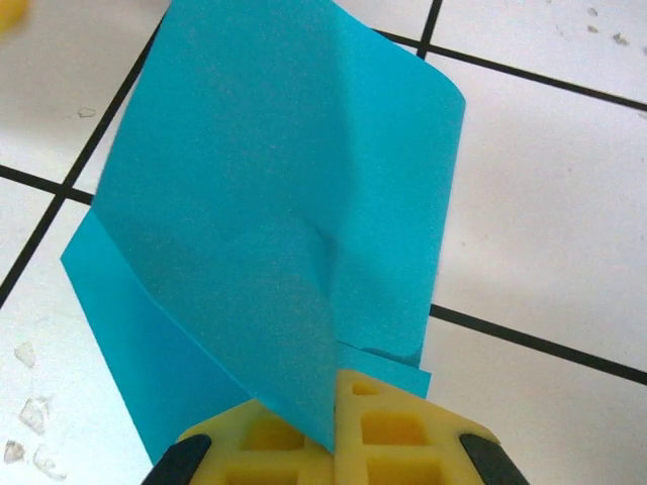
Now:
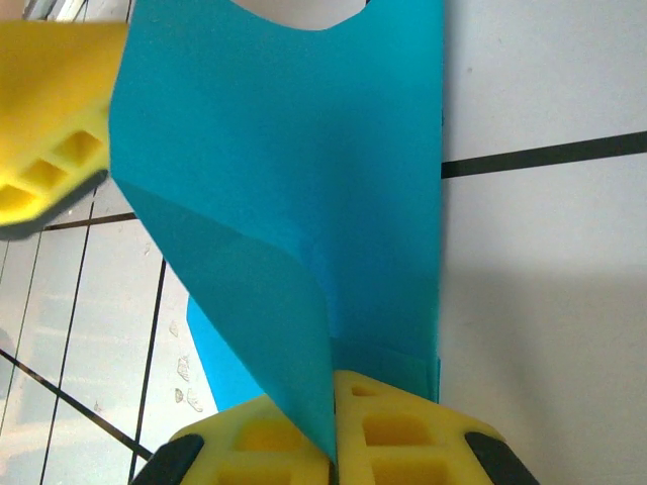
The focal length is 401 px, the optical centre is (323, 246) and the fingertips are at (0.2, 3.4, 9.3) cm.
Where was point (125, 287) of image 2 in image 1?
out of view
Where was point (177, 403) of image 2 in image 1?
[8, 464]
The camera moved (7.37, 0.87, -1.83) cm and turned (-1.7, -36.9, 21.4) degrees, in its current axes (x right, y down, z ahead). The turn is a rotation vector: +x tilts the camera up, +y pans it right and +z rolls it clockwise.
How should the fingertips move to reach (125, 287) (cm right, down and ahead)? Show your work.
In image 1: out of view, so can't triangulate
Depth by eye ≈ 19.3 cm
Right of the camera = (x - centre x) · depth / focal length = (125 - 323) · 19.3 / 401 = -9.5 cm
Down from the camera = (y - centre y) · depth / focal length = (287 - 246) · 19.3 / 401 = 2.0 cm
From the fingertips = (right, down, depth) - fingertips = (-9.5, 2.0, 19.3) - (0.2, 3.4, 9.3) = (-9.7, -1.4, 10.0) cm
If I closed now, would that point be between the fingertips? no
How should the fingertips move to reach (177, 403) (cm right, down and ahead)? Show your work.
In image 1: (8, 464)
Lens distortion: small
Without the rotation = (8, 464) rotated by (1.7, 36.9, -21.4) degrees = (386, 452)
Parallax in x = 386 - 177 = 209 px
Pixels from centre = 386 - 323 = 63 px
Depth = (focal length · move right - pixels from centre · move ahead) / parallax = (401 · 7.37 - 63 · (-1.83)) / 209 = (2955.37 - (-115.29)) / 209 = 3070.66 / 209 = 14.7 cm
Right of the camera = (x - centre x) · depth / focal length = (177 - 323) · 14.7 / 401 = -5.4 cm
Down from the camera = (y - centre y) · depth / focal length = (403 - 246) · 14.7 / 401 = 5.8 cm
From the fingertips = (right, down, depth) - fingertips = (-5.4, 5.8, 14.7) - (0.2, 3.4, 9.3) = (-5.6, 2.4, 5.4) cm
If I closed now, would that point be between the fingertips? no
